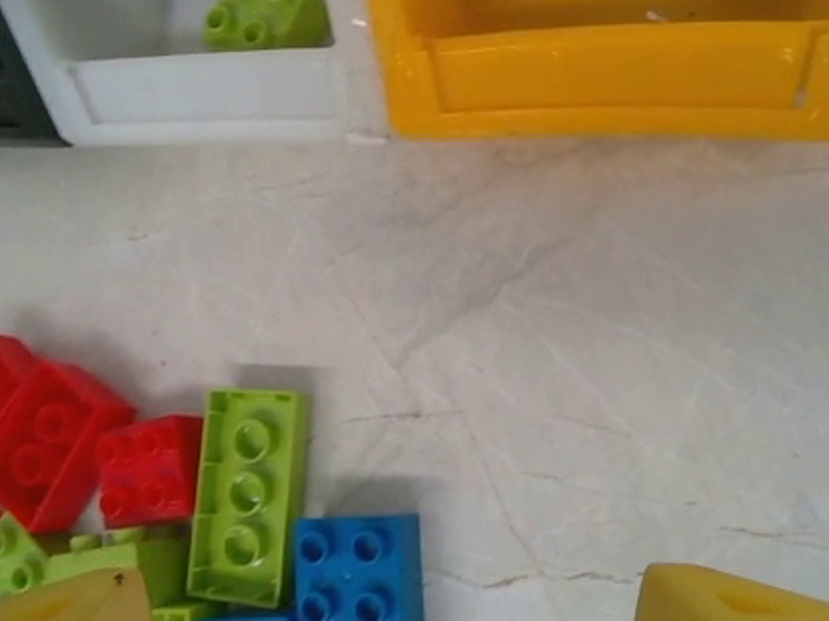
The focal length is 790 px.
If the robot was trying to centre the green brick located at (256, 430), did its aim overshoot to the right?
yes

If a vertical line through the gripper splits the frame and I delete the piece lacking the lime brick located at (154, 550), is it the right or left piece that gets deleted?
right

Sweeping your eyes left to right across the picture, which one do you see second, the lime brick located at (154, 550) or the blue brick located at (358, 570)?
the blue brick

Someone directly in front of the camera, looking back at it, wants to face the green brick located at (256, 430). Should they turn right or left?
right

